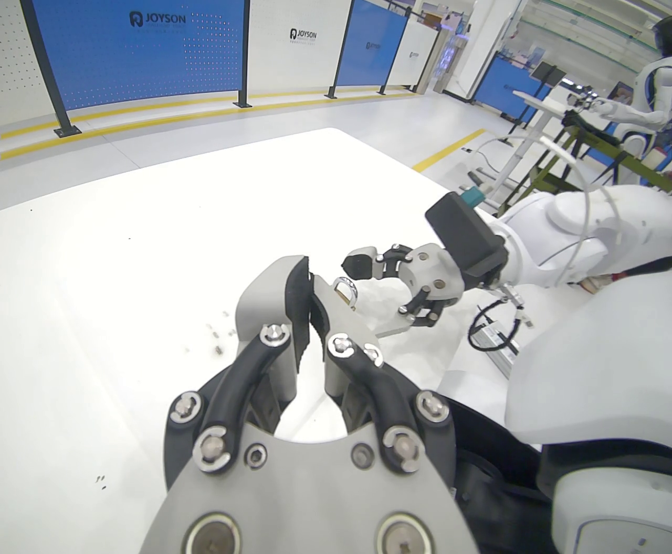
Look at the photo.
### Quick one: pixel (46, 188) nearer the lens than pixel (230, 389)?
no

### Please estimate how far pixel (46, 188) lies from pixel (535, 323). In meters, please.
about 2.6 meters

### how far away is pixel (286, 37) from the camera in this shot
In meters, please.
about 2.3 meters

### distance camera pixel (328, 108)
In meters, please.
about 2.8 meters

